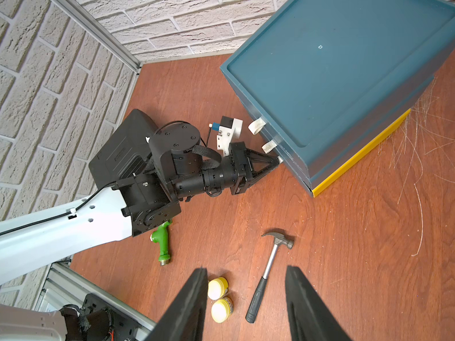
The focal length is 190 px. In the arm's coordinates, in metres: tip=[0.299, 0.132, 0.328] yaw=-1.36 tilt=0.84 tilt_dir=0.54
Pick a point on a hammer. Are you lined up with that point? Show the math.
Hammer: pixel (281, 240)
Going straight down, the gripper lands at: (302, 248)
Error right in the image: about -0.040 m
Error up in the image: about 0.014 m
Image right, in the arm's axes = (cos(yaw), sin(yaw)) = (cos(-1.36), sin(-1.36)) = (0.209, -0.978)
Image up, in the arm's axes = (-sin(yaw), cos(yaw)) = (0.978, 0.209)
Move = error right * image right + error up * image up = -0.040 * (0.209, -0.978) + 0.014 * (0.978, 0.209) = (0.005, 0.042) m
Goal = tip + move = (0.299, 0.132) + (0.005, 0.042) = (0.304, 0.174) m
Distance to move = sqrt(0.005^2 + 0.042^2) = 0.042 m
Lined up (within 0.02 m)? 0.042 >= 0.02, so no
